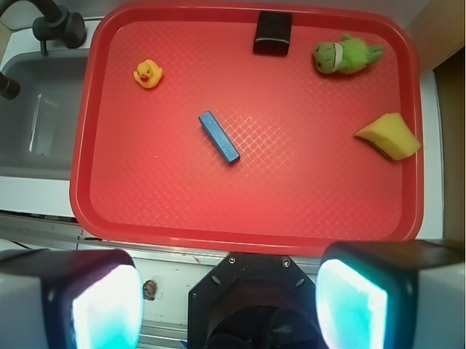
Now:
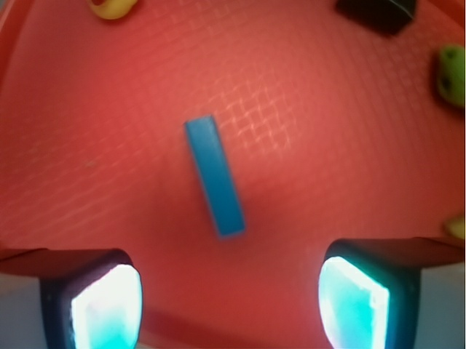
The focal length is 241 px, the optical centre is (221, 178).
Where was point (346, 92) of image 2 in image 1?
[271, 87]
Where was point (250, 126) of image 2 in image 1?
[230, 116]
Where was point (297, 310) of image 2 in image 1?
[287, 206]
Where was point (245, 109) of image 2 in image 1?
[224, 109]
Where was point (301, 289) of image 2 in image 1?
[284, 192]
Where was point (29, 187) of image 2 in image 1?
[124, 178]
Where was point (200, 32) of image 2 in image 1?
[194, 82]
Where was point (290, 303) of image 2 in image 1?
[281, 202]
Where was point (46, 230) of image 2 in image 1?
[137, 198]
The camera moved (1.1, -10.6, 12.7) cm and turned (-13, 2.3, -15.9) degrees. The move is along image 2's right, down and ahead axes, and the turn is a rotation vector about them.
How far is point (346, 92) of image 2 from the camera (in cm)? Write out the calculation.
Match in image 1: (271, 87)
Lens distortion: small
With the camera's turn undone = (271, 87) rotated by (13, -2.3, 15.9) degrees = (300, 38)
Disparity in y = 38 - 92 = -54 px
Pixels from centre = 38 - 178 = -140 px
Depth = (focal length * move down - pixels from centre * move ahead) / disparity = (241 * (-10.6) - (-140) * 12.7) / (-54) = (-2554.6 - (-1778)) / (-54) = -776.6 / (-54) = 14.4 cm
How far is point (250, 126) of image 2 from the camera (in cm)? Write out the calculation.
Match in image 1: (230, 116)
Lens distortion: small
With the camera's turn undone = (230, 116) rotated by (13, -2.3, 15.9) degrees = (247, 58)
Disparity in y = 58 - 126 = -68 px
Pixels from centre = 58 - 178 = -120 px
Depth = (focal length * move down - pixels from centre * move ahead) / disparity = (241 * (-10.6) - (-120) * 12.7) / (-68) = (-2554.6 - (-1524)) / (-68) = -1030.6 / (-68) = 15.2 cm
